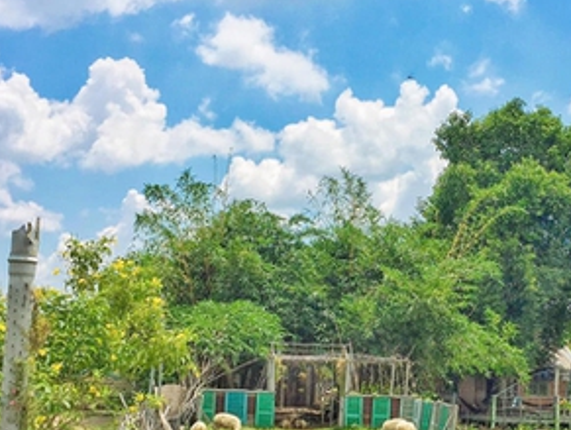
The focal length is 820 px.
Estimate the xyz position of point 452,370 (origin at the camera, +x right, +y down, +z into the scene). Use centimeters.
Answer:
(663, 617, 3178)

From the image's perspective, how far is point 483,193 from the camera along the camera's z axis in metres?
36.3

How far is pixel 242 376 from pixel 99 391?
817 inches

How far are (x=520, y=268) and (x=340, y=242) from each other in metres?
8.14

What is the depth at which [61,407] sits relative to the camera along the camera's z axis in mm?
9032

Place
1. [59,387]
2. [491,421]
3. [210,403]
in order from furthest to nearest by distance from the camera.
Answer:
[491,421] > [210,403] > [59,387]

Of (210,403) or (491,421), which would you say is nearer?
(210,403)

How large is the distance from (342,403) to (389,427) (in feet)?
13.3

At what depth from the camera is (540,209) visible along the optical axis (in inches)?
1424

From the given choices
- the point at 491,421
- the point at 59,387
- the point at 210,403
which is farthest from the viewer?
the point at 491,421

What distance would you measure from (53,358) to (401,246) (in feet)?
84.0

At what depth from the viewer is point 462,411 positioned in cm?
3530

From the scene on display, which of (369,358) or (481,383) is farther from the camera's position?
(481,383)

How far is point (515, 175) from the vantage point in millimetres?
36335

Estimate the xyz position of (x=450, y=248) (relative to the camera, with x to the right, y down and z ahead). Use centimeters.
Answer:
(740, 149, 3626)

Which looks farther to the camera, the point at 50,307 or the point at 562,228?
the point at 562,228

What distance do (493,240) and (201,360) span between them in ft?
46.6

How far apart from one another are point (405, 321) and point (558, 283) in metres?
9.97

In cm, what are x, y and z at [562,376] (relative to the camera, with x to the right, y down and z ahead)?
(1369, 795, 3888)

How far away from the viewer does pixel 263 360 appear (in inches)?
1148

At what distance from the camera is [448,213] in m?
39.8

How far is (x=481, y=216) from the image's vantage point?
36221 millimetres

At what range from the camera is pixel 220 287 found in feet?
110
